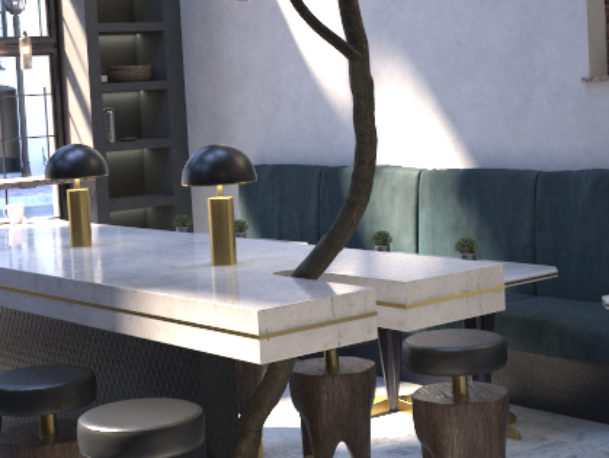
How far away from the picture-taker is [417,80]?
7565mm

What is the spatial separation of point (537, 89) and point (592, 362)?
165cm

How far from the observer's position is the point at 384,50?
7754mm

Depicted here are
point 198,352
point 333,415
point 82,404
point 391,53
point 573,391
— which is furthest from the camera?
point 391,53

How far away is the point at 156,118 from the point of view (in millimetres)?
9534

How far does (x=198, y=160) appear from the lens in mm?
4374

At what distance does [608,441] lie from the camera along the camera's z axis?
5819 millimetres

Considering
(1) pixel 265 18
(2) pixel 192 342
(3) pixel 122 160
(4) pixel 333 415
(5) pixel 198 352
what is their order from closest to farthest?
(2) pixel 192 342 → (5) pixel 198 352 → (4) pixel 333 415 → (1) pixel 265 18 → (3) pixel 122 160

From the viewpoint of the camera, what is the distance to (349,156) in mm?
8115

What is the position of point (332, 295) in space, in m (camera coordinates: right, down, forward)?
(0.08, 0.19, 3.71)

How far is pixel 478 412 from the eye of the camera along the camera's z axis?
4468 mm

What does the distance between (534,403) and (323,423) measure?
1759 mm

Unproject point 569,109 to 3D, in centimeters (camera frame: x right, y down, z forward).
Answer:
(138, -62, 672)

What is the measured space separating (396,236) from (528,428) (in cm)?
180

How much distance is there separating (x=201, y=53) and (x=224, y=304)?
581 centimetres

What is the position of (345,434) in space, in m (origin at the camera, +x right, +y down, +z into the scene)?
(0.16, 0.79, 5.05)

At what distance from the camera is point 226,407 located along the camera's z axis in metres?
4.62

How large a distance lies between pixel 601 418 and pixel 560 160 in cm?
143

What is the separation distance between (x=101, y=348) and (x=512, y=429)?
1.98m

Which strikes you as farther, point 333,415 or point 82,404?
point 333,415

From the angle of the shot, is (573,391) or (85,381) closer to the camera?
(85,381)

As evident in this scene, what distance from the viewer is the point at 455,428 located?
447 centimetres

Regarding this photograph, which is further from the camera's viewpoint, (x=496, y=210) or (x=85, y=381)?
(x=496, y=210)
